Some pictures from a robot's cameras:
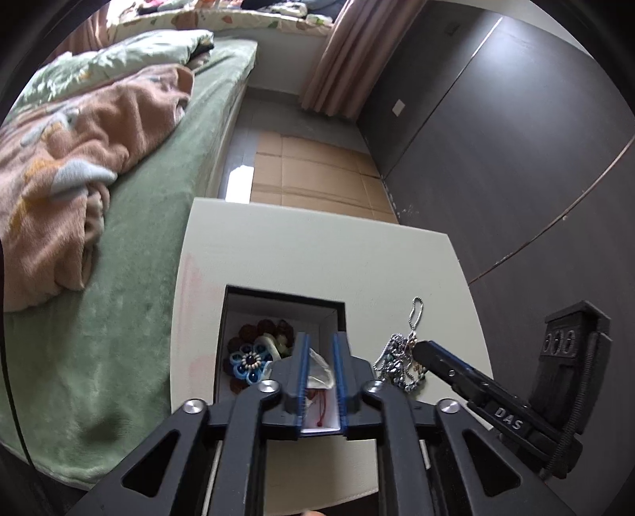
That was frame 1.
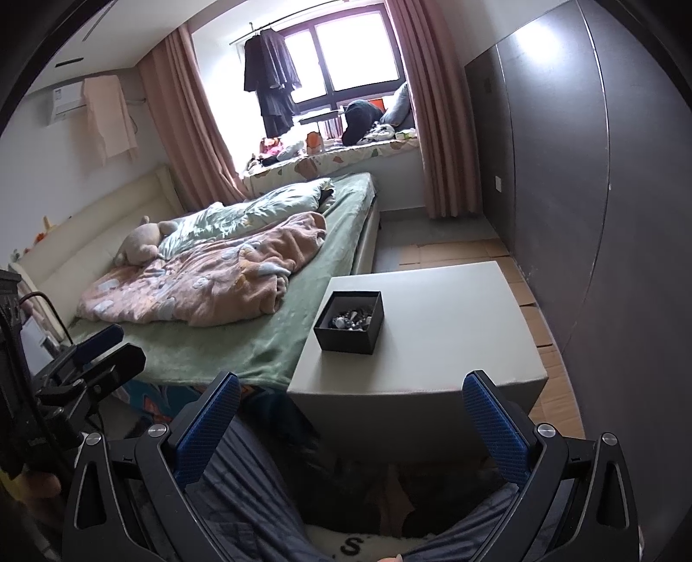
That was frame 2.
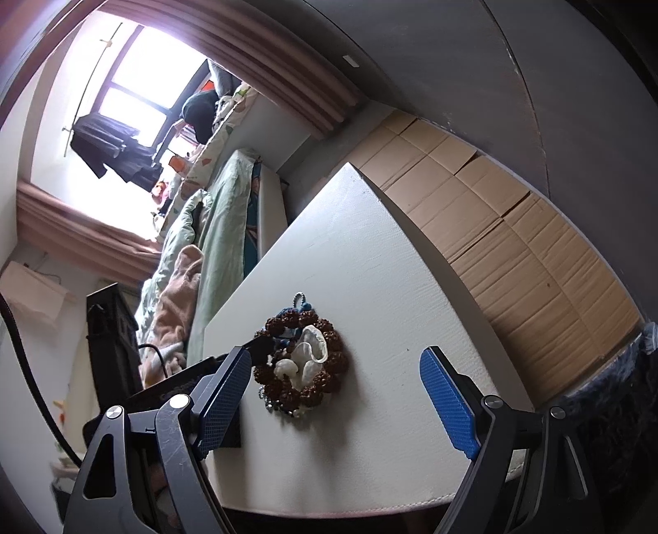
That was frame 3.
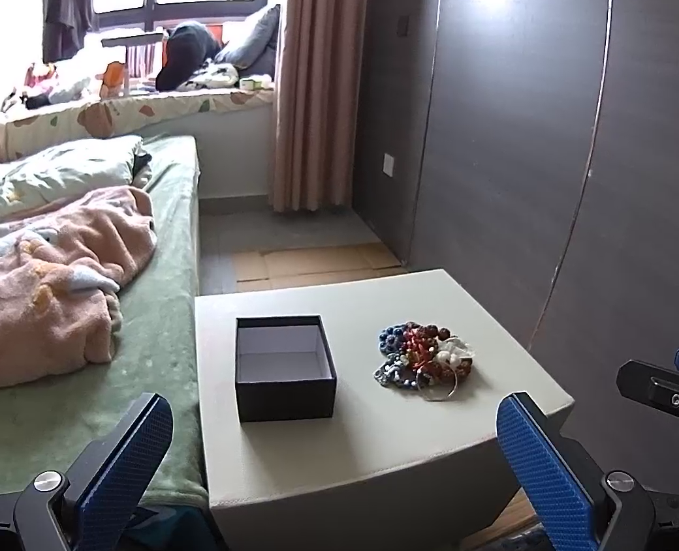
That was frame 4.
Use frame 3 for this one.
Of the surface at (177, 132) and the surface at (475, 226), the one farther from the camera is the surface at (177, 132).
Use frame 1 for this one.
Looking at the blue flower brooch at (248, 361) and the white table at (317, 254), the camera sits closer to the blue flower brooch.
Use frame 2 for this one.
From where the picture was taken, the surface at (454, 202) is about 1.72 m away.
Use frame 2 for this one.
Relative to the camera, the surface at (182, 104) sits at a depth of 1.47 m.
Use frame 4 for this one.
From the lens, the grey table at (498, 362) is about 0.50 m away.
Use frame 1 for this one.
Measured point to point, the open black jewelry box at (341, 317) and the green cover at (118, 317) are 0.22 m apart.
